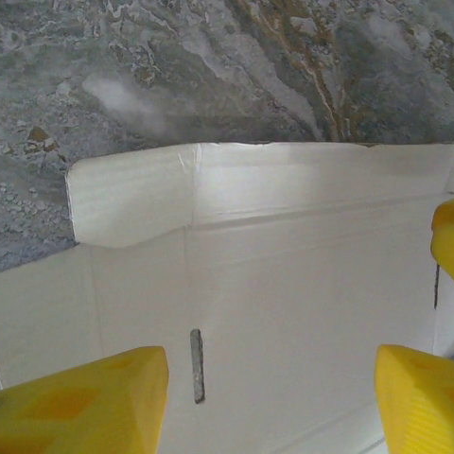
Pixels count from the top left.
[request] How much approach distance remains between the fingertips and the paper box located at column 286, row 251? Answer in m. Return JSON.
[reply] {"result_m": 0.105}
